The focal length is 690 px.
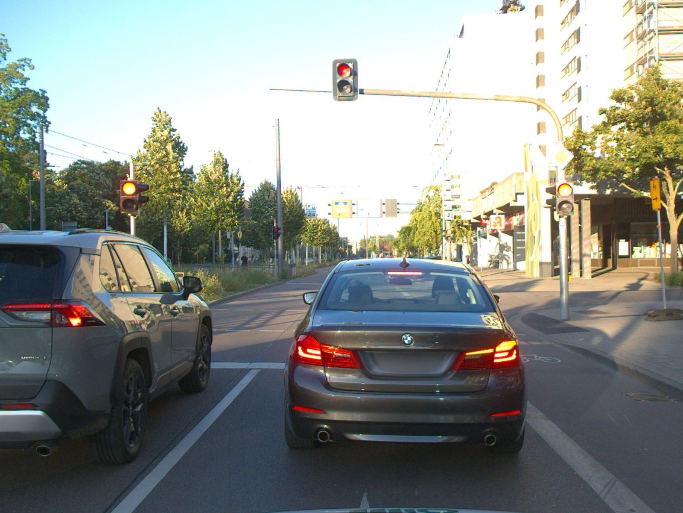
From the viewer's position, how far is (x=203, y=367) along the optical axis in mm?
7684

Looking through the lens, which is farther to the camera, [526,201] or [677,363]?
[526,201]

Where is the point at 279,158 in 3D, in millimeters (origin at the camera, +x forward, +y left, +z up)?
(45037, 4006, 6070)

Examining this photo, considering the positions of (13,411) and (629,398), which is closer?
(13,411)

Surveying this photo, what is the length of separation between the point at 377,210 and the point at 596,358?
213ft

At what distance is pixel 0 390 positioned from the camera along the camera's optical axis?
4185 millimetres

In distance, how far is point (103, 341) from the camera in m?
4.62

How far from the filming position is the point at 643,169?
32.2m

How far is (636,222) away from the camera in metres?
48.8

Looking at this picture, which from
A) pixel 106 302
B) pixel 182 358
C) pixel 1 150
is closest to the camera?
pixel 106 302

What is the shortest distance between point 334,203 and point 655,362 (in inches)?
2625

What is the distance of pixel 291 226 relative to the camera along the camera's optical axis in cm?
6242

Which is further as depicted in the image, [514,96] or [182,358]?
[514,96]

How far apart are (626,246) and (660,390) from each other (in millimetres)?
42291

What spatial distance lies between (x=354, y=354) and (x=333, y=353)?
0.14 metres

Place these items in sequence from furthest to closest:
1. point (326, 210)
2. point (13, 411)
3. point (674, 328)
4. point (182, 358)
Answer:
1. point (326, 210)
2. point (674, 328)
3. point (182, 358)
4. point (13, 411)

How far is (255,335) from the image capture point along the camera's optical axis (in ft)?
42.9

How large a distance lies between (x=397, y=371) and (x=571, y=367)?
5.88m

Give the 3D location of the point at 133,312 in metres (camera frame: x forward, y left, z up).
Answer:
(5.25, 1.56, -0.40)

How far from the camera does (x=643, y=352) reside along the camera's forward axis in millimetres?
9949

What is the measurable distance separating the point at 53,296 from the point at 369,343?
6.59 feet

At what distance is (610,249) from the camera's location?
1960 inches

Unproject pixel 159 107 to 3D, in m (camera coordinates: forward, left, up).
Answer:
(26.43, 6.90, 5.37)
